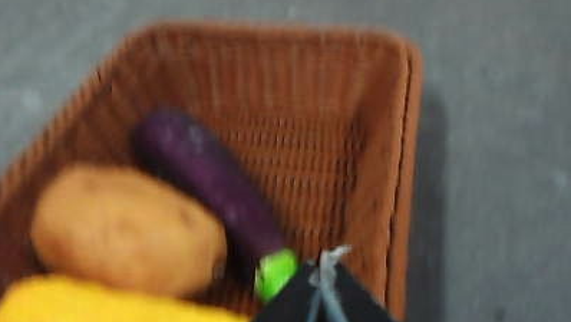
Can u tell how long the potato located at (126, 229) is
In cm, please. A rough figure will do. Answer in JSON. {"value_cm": 9}
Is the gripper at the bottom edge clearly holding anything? No, it doesn't appear to be clearly holding anything.
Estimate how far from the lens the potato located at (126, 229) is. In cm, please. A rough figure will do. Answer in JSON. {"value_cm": 27}
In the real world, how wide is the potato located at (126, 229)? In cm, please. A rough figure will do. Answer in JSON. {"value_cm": 5}
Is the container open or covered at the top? Open
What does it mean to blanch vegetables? Boil briefly, then chill in ice water
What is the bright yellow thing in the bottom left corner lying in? A brown woven basket
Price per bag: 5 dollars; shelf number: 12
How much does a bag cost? 5 dollars
